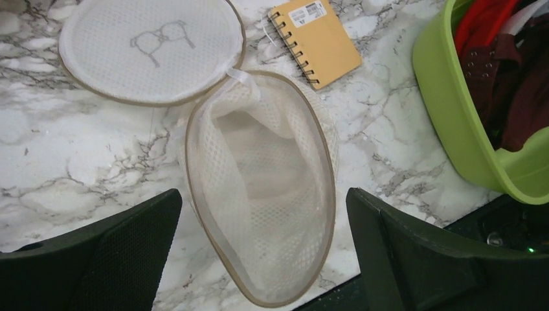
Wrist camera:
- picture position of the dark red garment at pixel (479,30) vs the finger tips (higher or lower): Higher
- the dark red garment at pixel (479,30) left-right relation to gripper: Right
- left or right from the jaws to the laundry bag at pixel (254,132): Left
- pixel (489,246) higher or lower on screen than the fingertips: Lower
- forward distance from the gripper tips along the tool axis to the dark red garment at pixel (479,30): 264 mm
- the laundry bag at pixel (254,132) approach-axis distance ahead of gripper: 139 mm
